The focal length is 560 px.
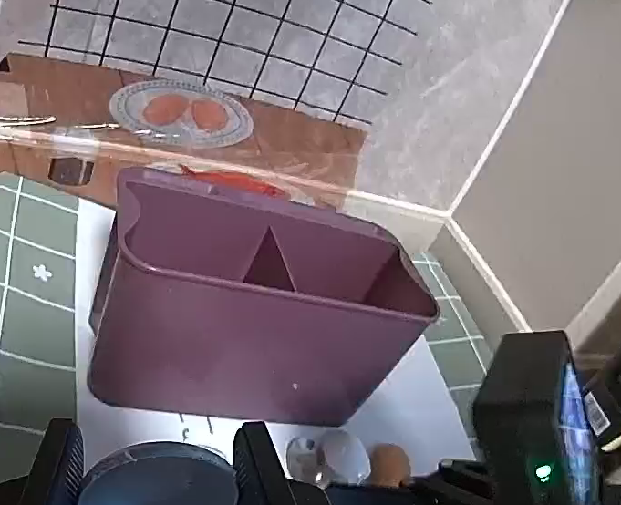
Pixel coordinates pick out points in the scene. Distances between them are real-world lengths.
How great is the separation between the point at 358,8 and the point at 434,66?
0.097 m

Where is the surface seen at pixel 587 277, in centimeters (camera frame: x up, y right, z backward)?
(-1.7, 24.8, -45.2)

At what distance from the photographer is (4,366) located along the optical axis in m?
0.271

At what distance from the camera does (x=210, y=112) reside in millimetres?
430

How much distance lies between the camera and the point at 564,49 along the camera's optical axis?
1.590 ft

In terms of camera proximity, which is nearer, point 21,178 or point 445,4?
point 21,178

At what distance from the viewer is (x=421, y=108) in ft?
1.652

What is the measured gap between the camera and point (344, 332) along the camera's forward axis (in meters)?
0.304

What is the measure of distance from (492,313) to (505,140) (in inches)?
6.80

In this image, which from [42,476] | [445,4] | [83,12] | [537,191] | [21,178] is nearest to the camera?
[42,476]

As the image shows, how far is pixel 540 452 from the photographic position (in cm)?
16.1

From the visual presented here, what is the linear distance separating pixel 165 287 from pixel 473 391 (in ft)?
1.028

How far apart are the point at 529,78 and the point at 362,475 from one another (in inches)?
16.07

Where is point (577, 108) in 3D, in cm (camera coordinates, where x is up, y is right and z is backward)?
(13.2, 25.7, -47.2)

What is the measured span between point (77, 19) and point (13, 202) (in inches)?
5.62

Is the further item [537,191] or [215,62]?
[537,191]

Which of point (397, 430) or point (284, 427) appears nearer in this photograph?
point (284, 427)

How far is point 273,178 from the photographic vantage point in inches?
18.97

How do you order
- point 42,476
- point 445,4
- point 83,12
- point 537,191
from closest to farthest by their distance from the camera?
point 42,476, point 83,12, point 445,4, point 537,191

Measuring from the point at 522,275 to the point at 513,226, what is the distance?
48mm

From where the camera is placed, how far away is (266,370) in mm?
308

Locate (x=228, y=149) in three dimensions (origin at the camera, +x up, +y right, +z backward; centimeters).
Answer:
(8.5, -6.6, -45.8)

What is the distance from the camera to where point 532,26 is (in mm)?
485
